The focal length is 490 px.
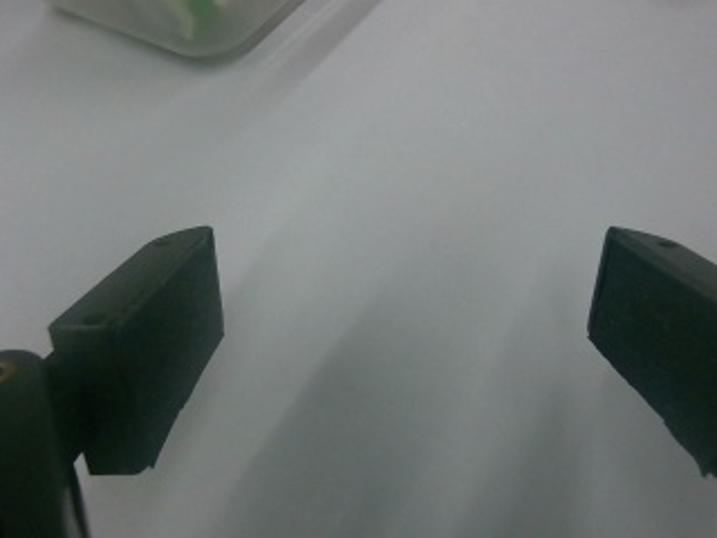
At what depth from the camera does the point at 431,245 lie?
0.447ft

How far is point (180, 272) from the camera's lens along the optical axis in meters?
0.09

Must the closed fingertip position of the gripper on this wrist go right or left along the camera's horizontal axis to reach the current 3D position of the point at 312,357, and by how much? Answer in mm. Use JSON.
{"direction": "left", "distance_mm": 25}

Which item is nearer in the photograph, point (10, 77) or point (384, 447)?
point (384, 447)

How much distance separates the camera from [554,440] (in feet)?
0.34

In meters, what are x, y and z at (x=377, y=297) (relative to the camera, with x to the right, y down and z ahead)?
(0.005, 0.007, 0.130)

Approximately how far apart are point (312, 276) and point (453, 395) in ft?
0.17

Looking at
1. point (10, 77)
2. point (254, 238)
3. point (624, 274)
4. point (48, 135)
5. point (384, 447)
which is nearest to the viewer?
point (624, 274)

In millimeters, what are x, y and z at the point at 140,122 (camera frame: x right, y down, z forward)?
(-81, -55, 184)

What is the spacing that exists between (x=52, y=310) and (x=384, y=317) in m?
0.10

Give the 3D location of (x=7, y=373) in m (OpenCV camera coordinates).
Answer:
(-0.047, 0.014, 0.066)

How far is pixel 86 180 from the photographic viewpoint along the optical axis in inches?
6.74

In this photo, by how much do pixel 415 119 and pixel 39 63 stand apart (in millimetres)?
172

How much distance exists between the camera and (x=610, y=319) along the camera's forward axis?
0.307 feet

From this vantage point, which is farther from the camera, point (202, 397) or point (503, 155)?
point (503, 155)

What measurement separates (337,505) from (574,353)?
65 mm

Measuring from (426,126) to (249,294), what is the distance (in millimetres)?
80

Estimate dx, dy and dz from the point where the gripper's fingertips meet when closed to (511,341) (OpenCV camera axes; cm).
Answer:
(2.4, 1.6, 0.7)

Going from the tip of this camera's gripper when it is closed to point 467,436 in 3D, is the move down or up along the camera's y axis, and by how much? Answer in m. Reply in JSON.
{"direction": "down", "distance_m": 0.035}

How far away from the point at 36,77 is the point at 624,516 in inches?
10.17

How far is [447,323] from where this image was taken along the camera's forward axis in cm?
12.3

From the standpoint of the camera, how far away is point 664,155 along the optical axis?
0.14 m

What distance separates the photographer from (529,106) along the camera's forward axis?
15.9 cm

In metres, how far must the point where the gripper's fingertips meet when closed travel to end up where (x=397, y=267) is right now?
0.02

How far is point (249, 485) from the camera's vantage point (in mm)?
109

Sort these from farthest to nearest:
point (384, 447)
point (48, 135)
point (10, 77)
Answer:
1. point (10, 77)
2. point (48, 135)
3. point (384, 447)
